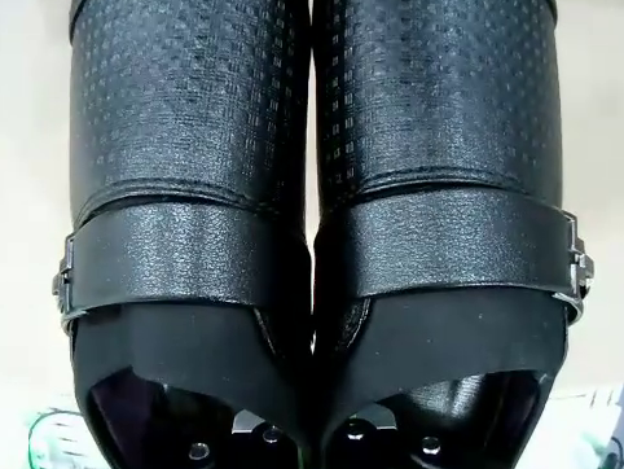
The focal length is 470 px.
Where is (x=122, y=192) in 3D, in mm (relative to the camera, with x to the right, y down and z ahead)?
(-43, -10, 101)

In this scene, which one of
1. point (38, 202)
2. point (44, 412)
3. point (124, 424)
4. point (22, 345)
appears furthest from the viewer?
point (44, 412)

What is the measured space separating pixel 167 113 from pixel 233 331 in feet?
0.167

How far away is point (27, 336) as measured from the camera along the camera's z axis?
1.285 feet

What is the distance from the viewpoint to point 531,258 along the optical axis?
96mm

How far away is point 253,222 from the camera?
10.3cm

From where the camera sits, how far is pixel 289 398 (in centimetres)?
10.5

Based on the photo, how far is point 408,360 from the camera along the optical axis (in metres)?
0.095

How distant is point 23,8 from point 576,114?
1.463 feet

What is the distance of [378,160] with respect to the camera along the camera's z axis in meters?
0.103

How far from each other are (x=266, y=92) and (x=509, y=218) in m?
0.063

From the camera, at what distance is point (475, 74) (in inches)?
3.89

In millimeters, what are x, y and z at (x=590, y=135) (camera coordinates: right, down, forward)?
(215, -78, 313)

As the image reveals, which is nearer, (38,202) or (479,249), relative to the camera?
(479,249)

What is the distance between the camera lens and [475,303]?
0.093 metres

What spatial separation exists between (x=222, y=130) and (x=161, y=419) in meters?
0.079

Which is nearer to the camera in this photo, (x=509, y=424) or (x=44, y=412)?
(x=509, y=424)

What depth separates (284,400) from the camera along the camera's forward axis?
0.103 m

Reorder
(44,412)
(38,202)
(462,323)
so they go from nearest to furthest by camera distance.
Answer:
(462,323), (38,202), (44,412)

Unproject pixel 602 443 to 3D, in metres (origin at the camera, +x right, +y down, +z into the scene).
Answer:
(0.421, 0.300, 0.540)

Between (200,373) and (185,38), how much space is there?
76 millimetres

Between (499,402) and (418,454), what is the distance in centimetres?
3.4
